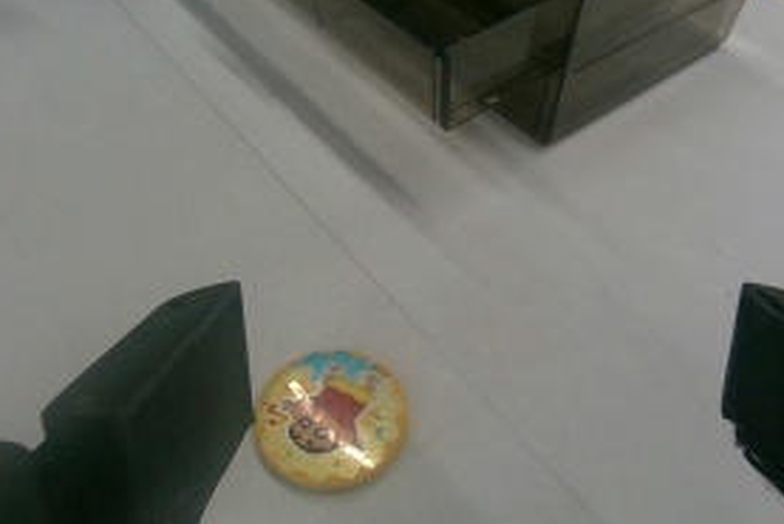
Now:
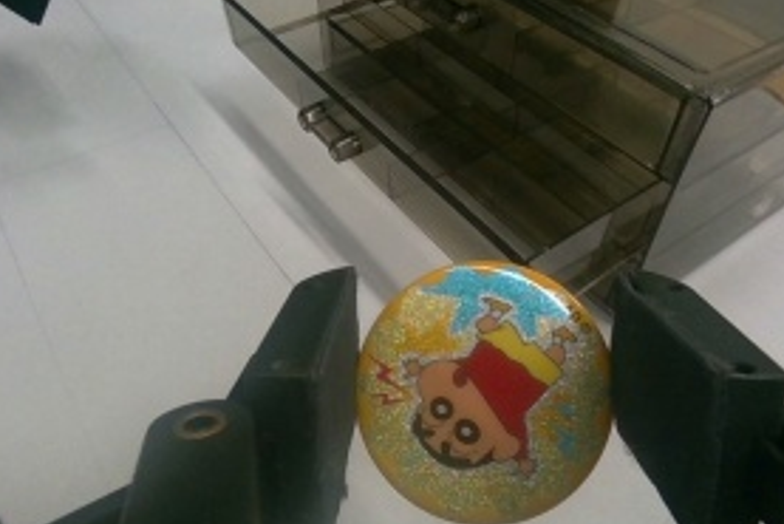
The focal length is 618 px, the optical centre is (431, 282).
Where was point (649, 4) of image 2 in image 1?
out of view
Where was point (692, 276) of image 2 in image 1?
[621, 108]
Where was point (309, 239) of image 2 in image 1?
[245, 84]
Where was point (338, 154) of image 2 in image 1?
out of view
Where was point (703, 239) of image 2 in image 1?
[629, 65]
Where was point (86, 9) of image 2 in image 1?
out of view
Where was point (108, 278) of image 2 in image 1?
[40, 122]
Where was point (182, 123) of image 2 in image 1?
out of view
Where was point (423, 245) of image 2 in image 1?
[359, 88]
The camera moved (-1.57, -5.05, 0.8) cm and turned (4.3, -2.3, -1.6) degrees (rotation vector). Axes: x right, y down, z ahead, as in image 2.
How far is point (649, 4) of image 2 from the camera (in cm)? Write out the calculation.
Match in image 1: out of view, so can't triangulate
Depth ≈ 20.8 cm
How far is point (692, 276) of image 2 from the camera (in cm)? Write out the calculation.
Match in image 1: (621, 108)
Lens distortion: small
Without the rotation = (621, 108) rotated by (-4.3, 2.3, 1.6) degrees = (649, 161)
Disparity in y = 161 − 276 = -115 px
Pixels from centre = 161 − 282 = -121 px
Depth = (focal length × move down − pixels from centre × move ahead) ÷ disparity = (618 × (-5.05) − (-121) × 0.8) ÷ (-115) = (-3120.9 − (-96.8)) ÷ (-115) = -3024.1 ÷ (-115) = 26.3 cm
